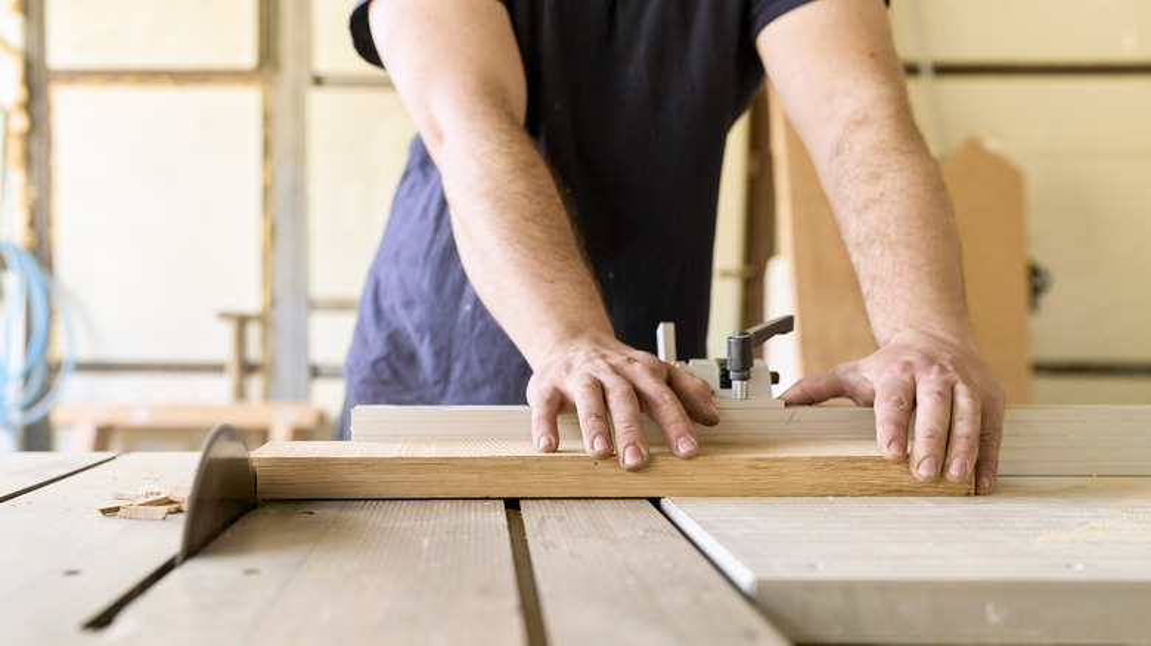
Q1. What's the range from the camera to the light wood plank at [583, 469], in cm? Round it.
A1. 85cm

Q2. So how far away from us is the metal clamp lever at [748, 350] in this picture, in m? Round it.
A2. 0.95m

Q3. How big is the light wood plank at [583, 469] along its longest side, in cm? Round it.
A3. 49cm

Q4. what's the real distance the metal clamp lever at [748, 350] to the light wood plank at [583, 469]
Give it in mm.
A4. 183mm

